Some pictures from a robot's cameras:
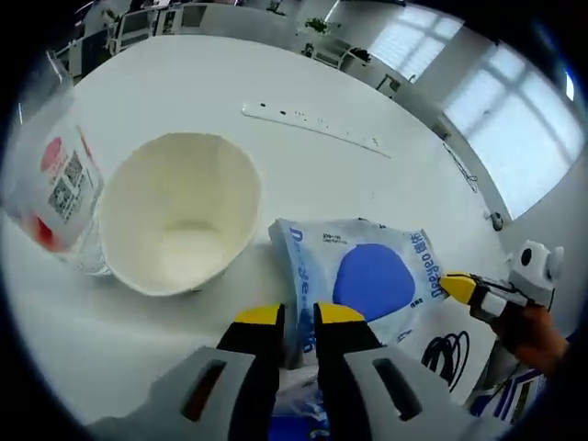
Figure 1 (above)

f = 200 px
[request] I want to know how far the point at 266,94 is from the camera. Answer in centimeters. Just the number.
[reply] 28.2
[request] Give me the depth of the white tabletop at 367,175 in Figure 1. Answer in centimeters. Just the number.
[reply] 27.4
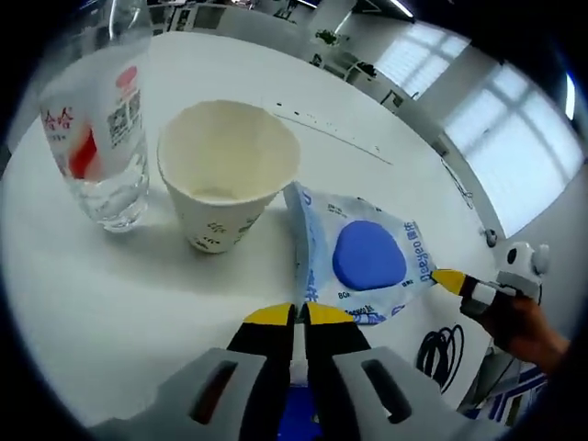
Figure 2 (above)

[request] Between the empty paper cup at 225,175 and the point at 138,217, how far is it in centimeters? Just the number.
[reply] 7.4
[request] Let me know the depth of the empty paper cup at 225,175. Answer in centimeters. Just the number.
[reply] 13.2
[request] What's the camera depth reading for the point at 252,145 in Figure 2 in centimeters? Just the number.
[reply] 11.3
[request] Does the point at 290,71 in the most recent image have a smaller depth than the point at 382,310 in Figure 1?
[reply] No
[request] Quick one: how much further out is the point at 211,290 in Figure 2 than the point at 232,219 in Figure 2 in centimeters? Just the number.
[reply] 3.5
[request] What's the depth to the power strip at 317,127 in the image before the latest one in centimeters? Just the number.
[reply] 28.3
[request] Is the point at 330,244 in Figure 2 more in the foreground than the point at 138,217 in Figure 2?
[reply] No
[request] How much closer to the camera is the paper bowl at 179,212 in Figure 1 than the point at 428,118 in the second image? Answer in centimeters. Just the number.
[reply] 107.3
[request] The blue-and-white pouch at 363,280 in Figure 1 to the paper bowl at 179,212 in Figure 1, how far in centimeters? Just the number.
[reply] 15.3
